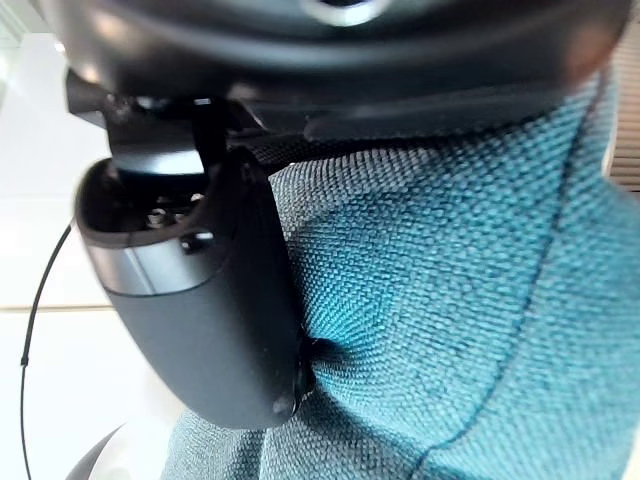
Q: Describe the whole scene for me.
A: A black gripper is up close against a teal, coarsely woven fabric item with a visible seam, and the fabric is puckered where the gripper meets it. The background on the left is bright and white, with a thin black cable running down it. A ribbed, brownish surface shows at the upper right edge.
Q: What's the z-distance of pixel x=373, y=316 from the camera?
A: 6.5 centimeters
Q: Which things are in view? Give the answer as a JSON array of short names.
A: ["black gripper", "teal woven fabric item", "thin black cable", "white background surface", "ribbed brownish surface"]
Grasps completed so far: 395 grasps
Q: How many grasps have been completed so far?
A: So far, 395 grasps have been completed.
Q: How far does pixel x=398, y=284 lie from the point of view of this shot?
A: 6.2 centimeters
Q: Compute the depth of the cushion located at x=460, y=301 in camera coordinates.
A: 5.7 centimeters
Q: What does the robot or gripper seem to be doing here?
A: It seems to be gripping or pressing into a soft, teal woven fabric item.
